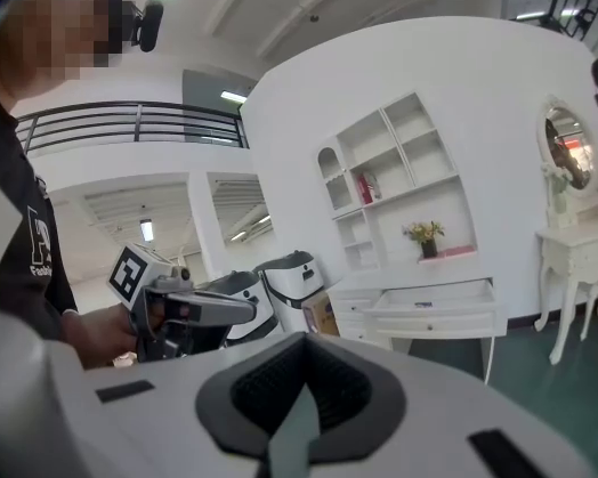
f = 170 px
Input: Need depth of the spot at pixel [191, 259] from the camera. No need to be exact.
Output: 632 centimetres
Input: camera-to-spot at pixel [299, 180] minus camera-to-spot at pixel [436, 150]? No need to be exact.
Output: 94 centimetres
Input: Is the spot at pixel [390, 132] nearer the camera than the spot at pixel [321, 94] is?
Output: Yep
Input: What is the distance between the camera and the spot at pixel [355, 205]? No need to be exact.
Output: 128 centimetres
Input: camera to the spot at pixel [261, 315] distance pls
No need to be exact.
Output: 121 centimetres
